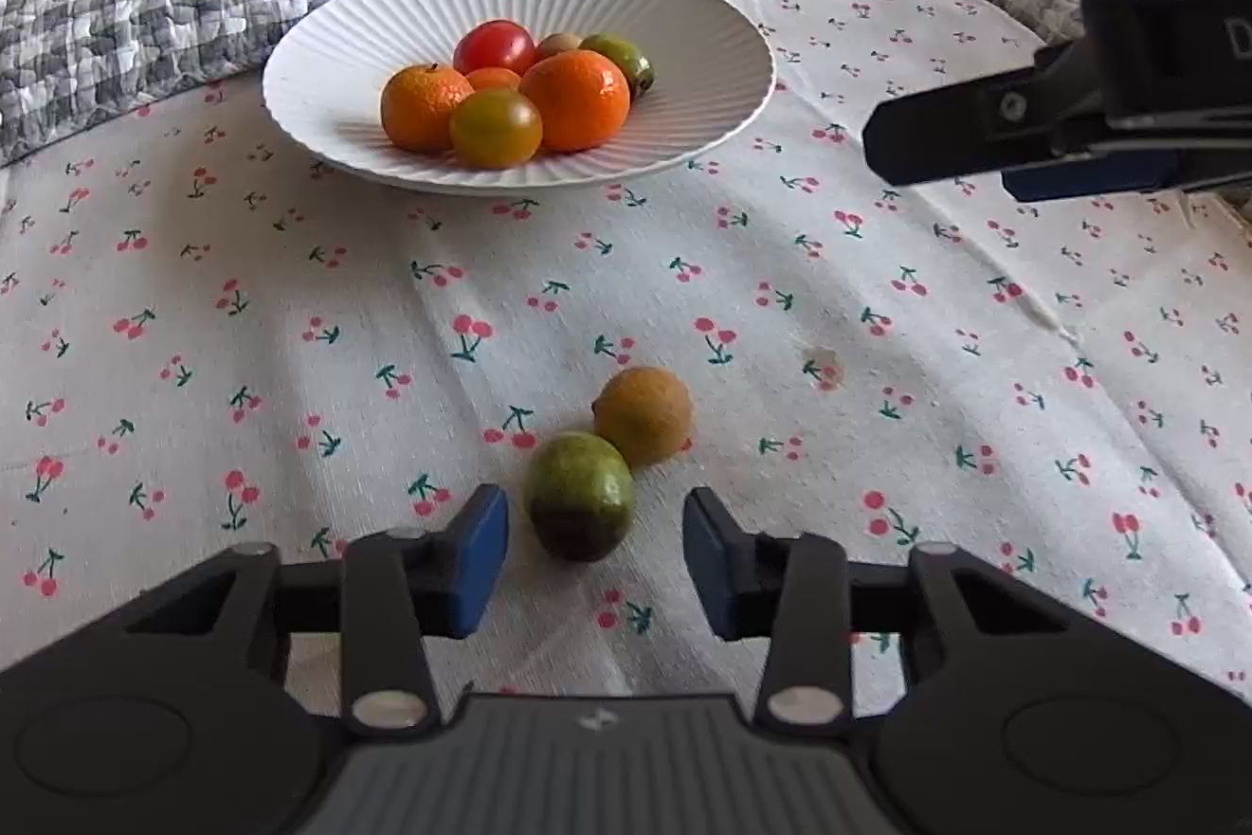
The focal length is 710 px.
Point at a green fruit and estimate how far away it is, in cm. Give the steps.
Position in the image: (582, 496)
Edges: (526, 497), (634, 497)
Size in the image = 634 - 526 = 108 px
Actual size ≈ 2.4 cm
Distance from the camera = focal length * actual size / size in the image = 710 * 2.4 / 108 = 15.8 cm
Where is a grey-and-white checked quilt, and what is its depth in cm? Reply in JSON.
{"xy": [129, 0], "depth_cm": 29.9}
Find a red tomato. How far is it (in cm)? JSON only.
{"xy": [498, 43], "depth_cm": 28.9}
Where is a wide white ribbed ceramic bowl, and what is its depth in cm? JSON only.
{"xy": [329, 68], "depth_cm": 28.1}
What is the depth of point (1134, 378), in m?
0.22
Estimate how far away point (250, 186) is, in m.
0.27
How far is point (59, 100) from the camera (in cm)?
28.1
